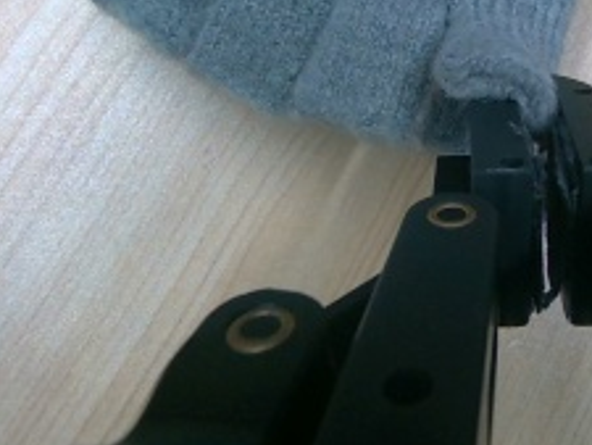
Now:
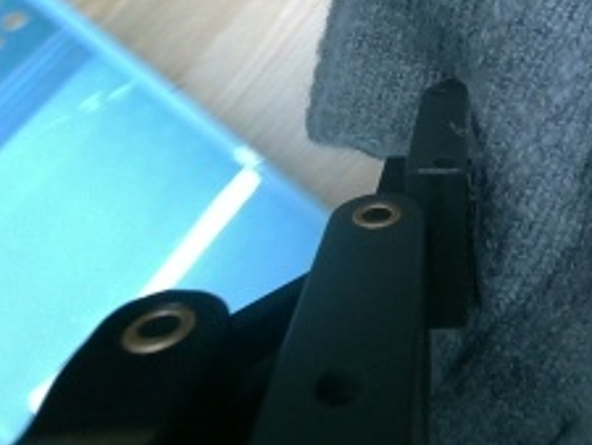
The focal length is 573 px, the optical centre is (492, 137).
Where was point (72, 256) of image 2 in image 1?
out of view
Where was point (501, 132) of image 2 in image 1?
moved
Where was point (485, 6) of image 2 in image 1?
moved
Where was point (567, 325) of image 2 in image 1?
moved
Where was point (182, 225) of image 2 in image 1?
out of view
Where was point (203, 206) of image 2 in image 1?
out of view
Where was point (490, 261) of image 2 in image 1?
moved
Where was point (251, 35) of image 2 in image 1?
out of view
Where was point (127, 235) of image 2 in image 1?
out of view
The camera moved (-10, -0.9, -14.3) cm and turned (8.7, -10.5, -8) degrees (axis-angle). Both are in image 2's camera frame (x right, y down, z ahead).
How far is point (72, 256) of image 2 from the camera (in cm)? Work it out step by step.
In image 1: out of view, so can't triangulate
Estimated depth ~ 26.1 cm
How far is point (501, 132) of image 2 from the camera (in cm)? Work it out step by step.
In image 1: it moved, so can't triangulate
Estimated depth ~ 9.4 cm
